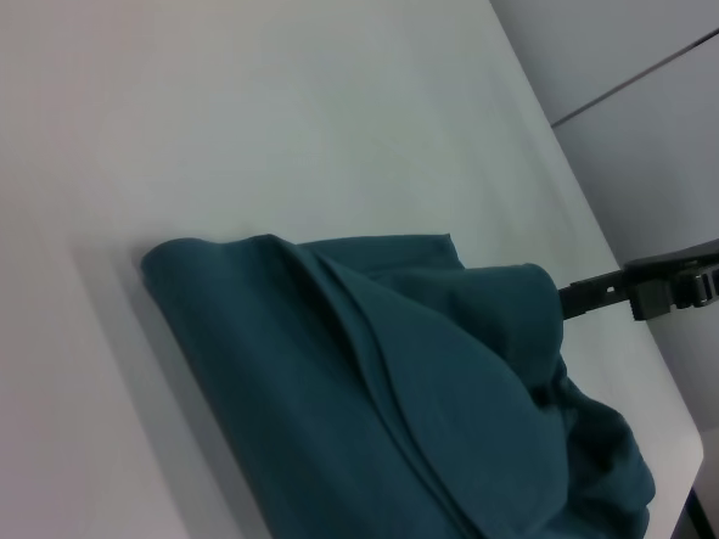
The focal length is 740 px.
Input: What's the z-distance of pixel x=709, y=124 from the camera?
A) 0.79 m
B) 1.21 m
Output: A
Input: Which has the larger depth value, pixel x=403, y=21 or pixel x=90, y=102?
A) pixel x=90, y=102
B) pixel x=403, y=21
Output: B
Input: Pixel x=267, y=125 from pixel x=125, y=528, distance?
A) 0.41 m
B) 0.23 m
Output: B
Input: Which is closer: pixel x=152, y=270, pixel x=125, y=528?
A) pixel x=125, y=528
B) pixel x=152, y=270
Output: A
